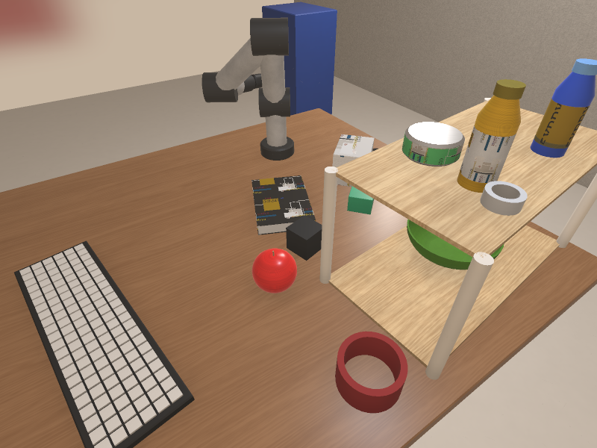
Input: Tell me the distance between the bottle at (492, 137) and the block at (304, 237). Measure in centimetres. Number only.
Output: 35.6
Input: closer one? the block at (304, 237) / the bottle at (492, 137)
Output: bottle
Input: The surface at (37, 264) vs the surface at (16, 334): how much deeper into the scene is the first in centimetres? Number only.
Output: 9.8
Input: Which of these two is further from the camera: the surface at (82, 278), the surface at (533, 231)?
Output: surface at (533, 231)
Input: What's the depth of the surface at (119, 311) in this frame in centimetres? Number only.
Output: 59.0
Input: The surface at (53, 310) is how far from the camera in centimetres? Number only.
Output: 59.3
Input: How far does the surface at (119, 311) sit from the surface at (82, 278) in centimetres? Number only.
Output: 12.0
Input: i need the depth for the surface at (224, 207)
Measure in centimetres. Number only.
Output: 84.2
